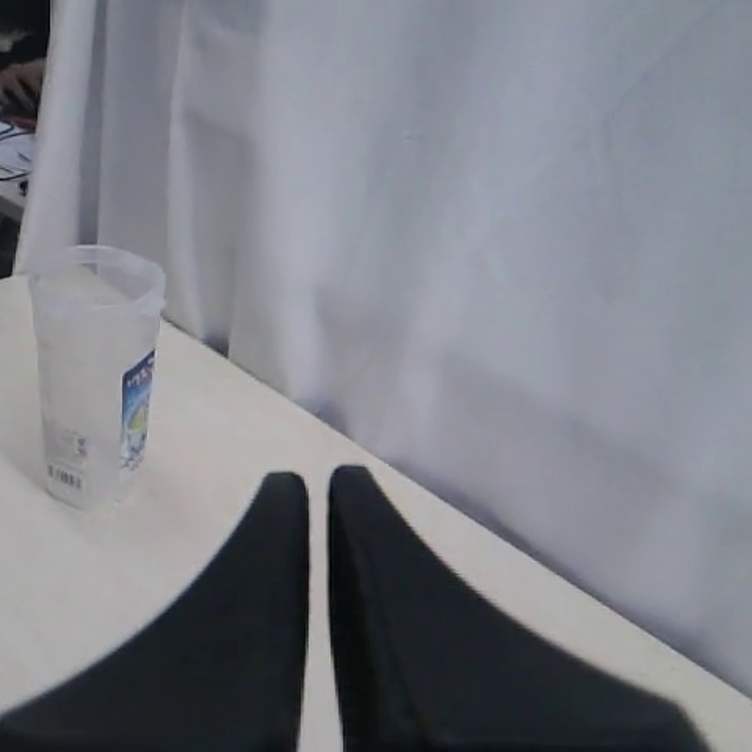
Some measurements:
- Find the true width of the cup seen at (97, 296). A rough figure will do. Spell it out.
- seventy-three millimetres
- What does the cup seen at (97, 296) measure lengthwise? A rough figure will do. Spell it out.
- one hundred eighty-four millimetres
